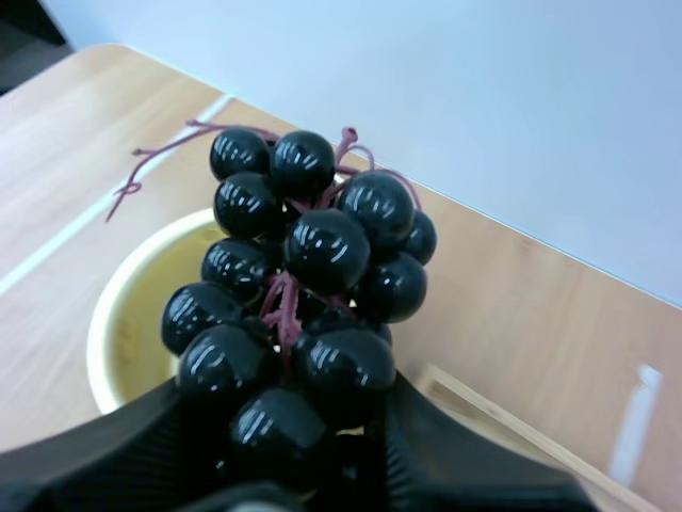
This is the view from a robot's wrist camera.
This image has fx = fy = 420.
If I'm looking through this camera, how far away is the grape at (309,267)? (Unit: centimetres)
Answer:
roughly 10 centimetres
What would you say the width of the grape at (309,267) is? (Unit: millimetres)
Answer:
roughly 21 millimetres
